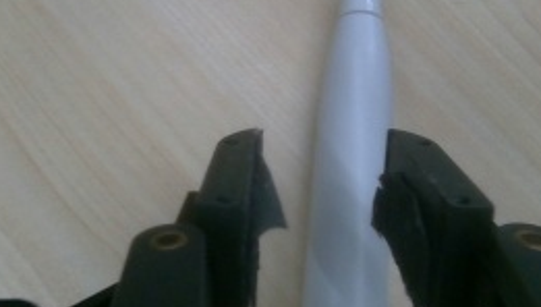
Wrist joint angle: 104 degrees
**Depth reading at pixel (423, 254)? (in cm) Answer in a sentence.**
I'd say 7.7 cm.

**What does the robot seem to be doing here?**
It seems to be lining up its open gripper to pick up the object lying in front of it.

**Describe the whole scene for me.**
A long, pale, tapered object lies on a light surface with a wood grain. Two dark gripper fingers reach in from the bottom of the picture, one on the left and one on the right. The image is somewhat blurry, and nothing else is on the visible part of the surface.

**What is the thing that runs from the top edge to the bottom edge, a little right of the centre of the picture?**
It is a long, smooth, pale grey or white rod-shaped object that narrows toward the top, where it has a thin ring around it.

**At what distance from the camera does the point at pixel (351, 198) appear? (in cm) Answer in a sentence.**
The depth is 12.4 cm.

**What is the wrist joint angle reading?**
The wrist joint angle is 104 degrees.

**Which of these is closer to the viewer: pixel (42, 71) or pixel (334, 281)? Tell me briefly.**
Pixel (334, 281), I think.

